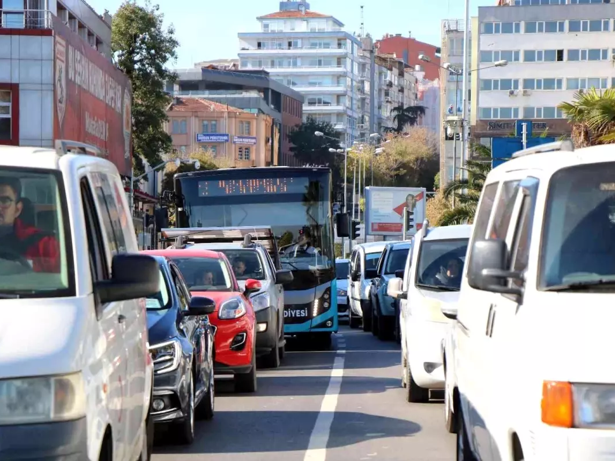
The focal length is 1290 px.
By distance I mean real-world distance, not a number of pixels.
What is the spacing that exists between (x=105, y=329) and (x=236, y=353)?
27.1ft

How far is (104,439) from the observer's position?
548cm

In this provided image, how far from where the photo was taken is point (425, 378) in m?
12.4

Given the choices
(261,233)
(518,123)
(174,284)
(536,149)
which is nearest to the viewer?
(536,149)

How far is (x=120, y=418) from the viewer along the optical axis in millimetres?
5983

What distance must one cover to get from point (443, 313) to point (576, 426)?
3886 millimetres

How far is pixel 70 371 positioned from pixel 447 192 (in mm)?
45241

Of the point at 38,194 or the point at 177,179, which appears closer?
the point at 38,194

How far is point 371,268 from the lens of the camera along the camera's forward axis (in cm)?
3217

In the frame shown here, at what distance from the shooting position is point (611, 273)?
17.6 feet

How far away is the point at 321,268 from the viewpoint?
23.1 m

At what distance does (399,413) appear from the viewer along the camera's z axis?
12166mm

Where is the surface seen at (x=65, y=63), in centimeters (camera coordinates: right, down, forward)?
(-1042, -719, 5555)

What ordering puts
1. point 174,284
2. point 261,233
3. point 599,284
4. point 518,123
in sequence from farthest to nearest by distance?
point 518,123, point 261,233, point 174,284, point 599,284

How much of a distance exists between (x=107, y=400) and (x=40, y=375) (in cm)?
77

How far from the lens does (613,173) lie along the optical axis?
568 cm

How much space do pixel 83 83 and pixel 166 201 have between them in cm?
3645

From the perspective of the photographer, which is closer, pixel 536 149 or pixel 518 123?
pixel 536 149

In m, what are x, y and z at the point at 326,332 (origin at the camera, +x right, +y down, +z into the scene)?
(0.34, 1.80, 22.79)

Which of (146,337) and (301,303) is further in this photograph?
(301,303)

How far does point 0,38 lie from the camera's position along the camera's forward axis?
54149 mm

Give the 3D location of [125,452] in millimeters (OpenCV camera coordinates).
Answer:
(-879, 1075, 6237)

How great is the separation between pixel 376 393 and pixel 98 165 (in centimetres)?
790
